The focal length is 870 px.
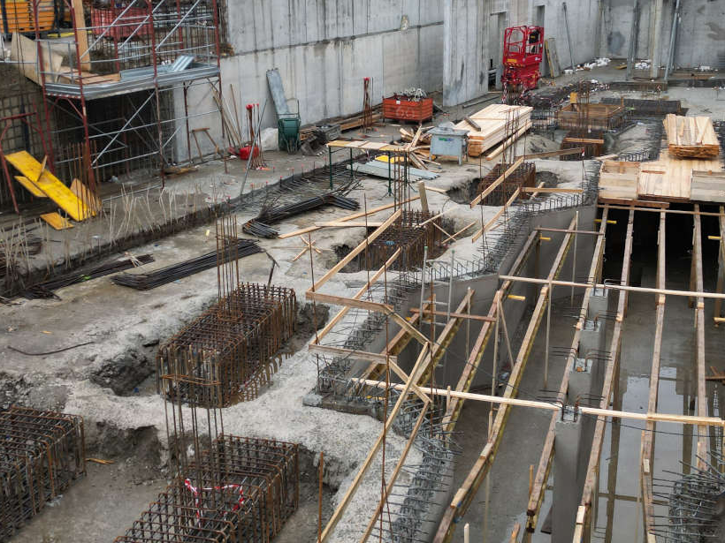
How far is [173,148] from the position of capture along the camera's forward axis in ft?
65.9

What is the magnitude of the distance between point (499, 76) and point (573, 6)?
8723mm

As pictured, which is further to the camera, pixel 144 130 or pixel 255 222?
pixel 144 130

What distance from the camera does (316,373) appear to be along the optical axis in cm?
1101

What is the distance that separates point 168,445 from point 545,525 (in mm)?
4679

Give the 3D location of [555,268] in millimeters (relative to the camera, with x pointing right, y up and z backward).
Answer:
(3116, 53, -13999)

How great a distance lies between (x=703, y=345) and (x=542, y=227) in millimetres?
5655

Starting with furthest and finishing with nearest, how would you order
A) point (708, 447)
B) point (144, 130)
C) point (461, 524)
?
point (144, 130) → point (708, 447) → point (461, 524)

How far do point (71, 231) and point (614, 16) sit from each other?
108 feet

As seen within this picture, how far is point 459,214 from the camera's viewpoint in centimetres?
1664

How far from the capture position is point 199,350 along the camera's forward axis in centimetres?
1108

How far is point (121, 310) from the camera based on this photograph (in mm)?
12875

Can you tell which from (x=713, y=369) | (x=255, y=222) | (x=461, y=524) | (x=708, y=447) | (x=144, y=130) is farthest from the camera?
(x=144, y=130)

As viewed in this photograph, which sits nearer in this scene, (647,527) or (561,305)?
(647,527)

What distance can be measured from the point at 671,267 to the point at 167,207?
10.9 metres

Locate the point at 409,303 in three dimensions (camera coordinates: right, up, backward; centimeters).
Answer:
(72, -47, -1324)

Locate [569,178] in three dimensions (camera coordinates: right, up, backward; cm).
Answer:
(460, 207, -1913)

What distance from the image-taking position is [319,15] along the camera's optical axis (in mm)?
23885

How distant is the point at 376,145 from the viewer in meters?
18.9

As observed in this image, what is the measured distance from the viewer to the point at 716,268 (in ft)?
60.7

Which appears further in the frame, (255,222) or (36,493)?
(255,222)

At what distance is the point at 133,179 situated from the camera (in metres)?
19.2

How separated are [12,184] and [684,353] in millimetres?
12623
